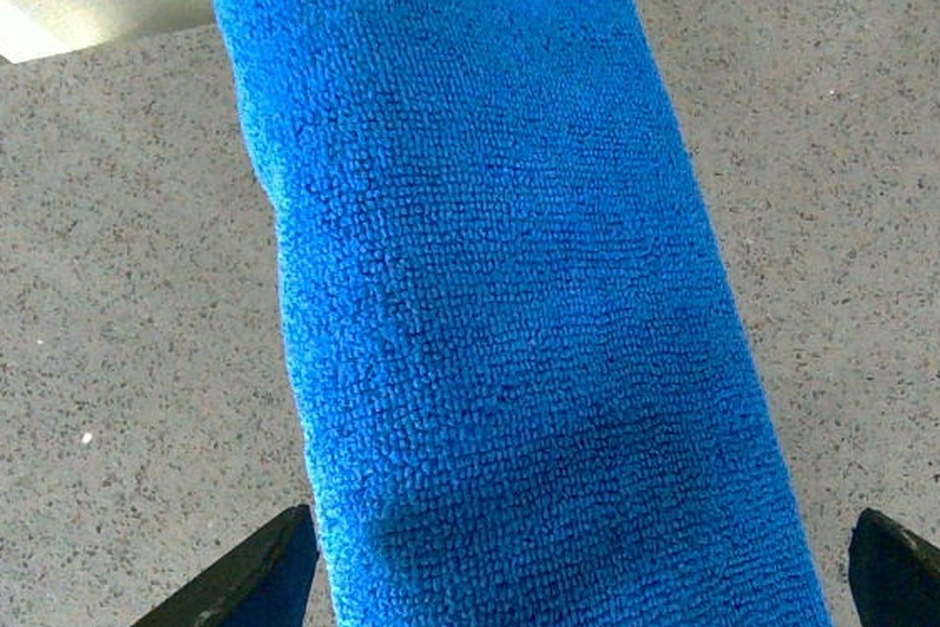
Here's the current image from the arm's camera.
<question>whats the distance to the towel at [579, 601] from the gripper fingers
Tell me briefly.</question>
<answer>From the end effector fingertips to the towel at [579, 601] it is 17 millimetres.</answer>
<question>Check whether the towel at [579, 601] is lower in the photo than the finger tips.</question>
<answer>Yes.</answer>
